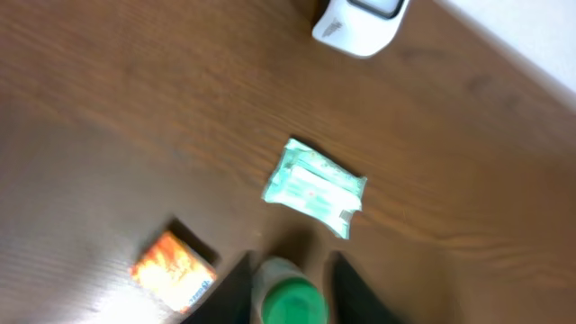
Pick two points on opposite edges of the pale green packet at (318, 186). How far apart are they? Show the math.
Physical span: about 7.4 cm
Edge pixels: (306, 214), (331, 161)
Span in pixels = sqrt((331 - 306)^2 + (214 - 161)^2) = 59 px
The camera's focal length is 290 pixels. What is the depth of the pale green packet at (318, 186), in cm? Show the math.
Depth = focal length * physical span / span in pixels = 290 * 7.4 / 59 = 36.4 cm
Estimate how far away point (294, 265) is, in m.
0.359
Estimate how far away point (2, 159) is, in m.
0.273
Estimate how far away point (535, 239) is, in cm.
51.9
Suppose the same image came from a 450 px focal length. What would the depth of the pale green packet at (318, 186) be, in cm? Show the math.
Depth = focal length * physical span / span in pixels = 450 * 7.4 / 59 = 56.4 cm
